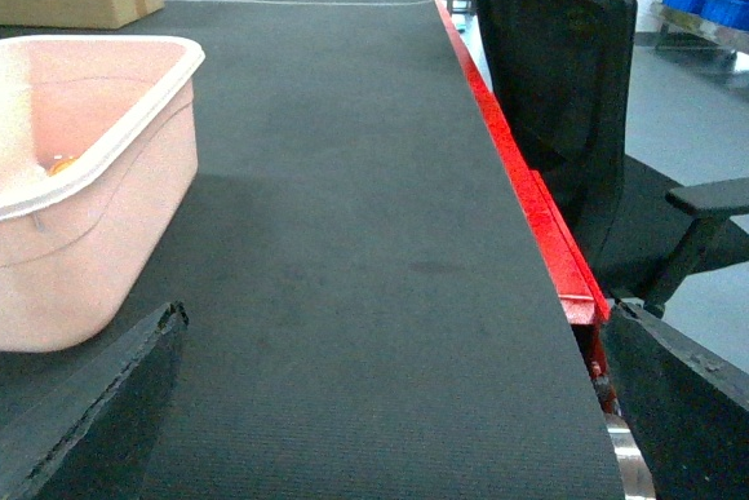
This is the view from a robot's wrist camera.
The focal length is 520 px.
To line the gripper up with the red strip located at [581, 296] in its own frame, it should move 18.6 centimeters to the right and 21.3 centimeters down.
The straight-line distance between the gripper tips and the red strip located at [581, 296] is 38.3 centimeters.
